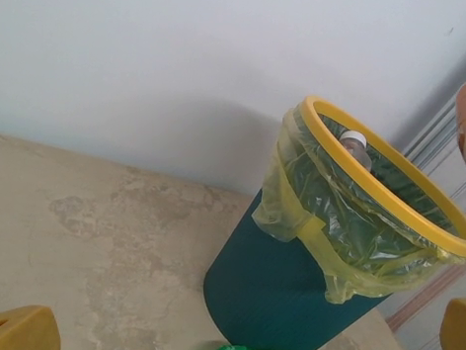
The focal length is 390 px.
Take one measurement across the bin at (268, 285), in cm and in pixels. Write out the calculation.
True size ≈ 37.7 cm
Opposite edges: (227, 337), (405, 158)
Apparent size = √((405 − 227)² + (337 − 158)²) = 252 px
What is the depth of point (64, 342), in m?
0.396
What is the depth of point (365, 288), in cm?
38.6
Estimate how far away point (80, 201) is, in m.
0.570
